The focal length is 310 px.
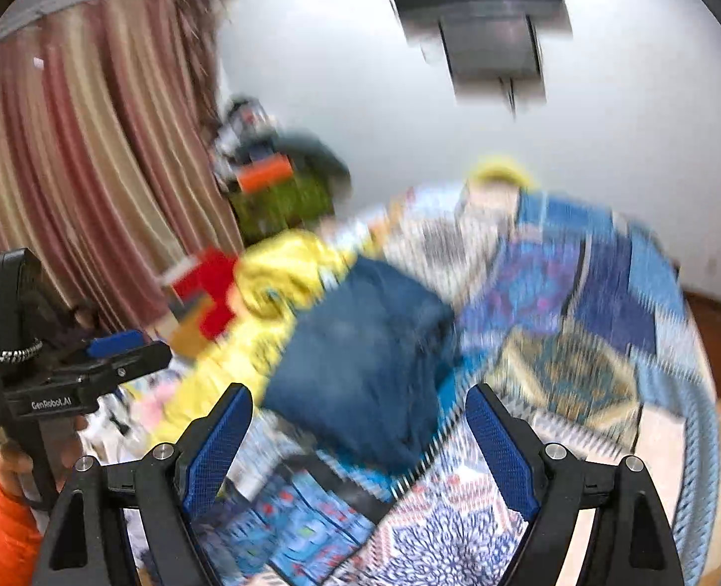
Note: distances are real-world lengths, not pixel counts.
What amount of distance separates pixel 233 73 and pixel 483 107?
1.649 m

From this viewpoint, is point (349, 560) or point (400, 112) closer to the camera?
point (349, 560)

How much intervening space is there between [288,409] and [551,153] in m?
1.404

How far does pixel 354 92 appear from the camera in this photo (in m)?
1.365

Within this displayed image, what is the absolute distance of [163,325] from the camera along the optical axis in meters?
1.112

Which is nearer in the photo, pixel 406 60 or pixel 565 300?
pixel 565 300

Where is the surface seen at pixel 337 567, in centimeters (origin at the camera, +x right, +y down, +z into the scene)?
(-2.1, 26.2, 20.6)

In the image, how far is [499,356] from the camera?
0.360m

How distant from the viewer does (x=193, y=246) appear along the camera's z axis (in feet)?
5.324

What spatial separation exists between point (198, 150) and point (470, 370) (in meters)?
1.865

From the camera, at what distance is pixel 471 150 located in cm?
127.1

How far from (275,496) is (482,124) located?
4.872ft

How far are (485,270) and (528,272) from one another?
0.091 metres

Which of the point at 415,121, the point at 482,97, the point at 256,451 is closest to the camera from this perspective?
the point at 256,451

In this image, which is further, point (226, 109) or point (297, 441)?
point (226, 109)

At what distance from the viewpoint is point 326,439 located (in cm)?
33.9

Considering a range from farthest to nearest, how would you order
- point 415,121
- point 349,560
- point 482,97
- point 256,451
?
point 415,121, point 482,97, point 256,451, point 349,560

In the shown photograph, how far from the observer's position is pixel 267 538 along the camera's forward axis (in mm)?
257

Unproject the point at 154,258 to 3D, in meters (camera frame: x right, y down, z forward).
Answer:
(-1.133, -0.206, 1.411)

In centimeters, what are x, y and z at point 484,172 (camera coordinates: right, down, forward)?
(59.2, -58.1, 130.4)

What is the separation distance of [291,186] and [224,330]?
111.8 cm

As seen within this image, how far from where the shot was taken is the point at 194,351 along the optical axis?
671 millimetres

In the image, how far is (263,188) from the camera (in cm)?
144.7
